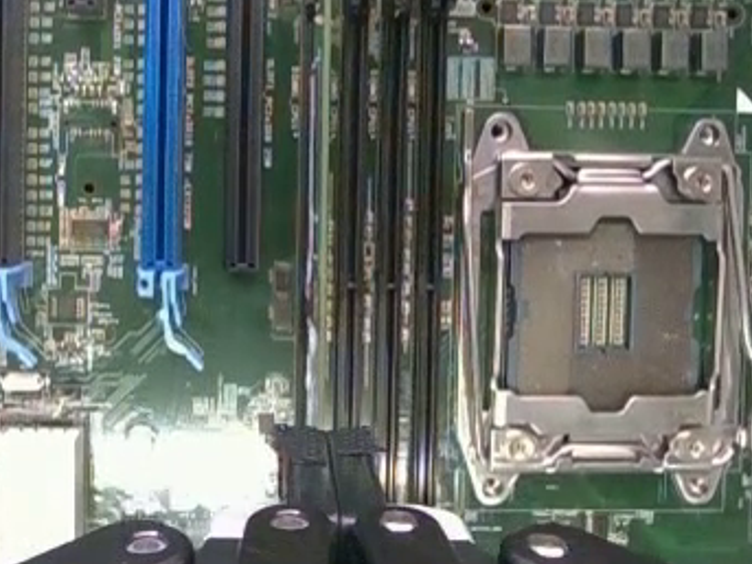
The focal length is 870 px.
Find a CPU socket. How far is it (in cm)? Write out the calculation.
Location: (601, 286)
Endpoints: (609, 156), (609, 470)
Span in pixels = 470 - 156 = 314 px
Actual span ≈ 8.3 cm
Distance from the camera = focal length × actual span / span in pixels = 870 × 8.3 / 314 = 23.0 cm
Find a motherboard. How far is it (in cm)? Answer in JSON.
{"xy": [395, 86], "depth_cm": 22.7}
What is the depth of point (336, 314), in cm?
22.8
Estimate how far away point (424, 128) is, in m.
0.228
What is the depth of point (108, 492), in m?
0.228
